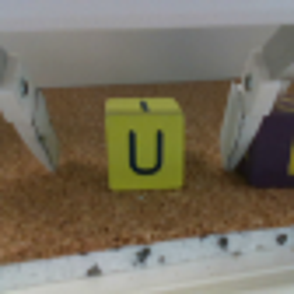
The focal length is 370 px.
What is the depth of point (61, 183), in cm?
17.0
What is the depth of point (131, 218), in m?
0.141
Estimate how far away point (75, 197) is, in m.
0.157
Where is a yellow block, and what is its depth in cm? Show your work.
Location: (145, 134)
Edge pixels: (110, 143), (183, 143)
Span in pixels = 183 - 110 = 73 px
True span: about 3.1 cm
Distance from the camera = focal length * true span / span in pixels = 370 * 3.1 / 73 = 15.7 cm
